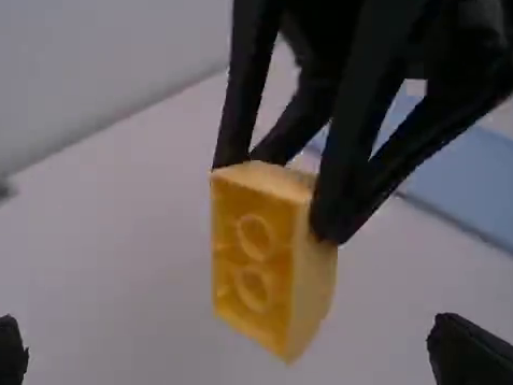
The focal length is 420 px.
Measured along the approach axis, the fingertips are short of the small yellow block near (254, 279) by 2.0 cm.
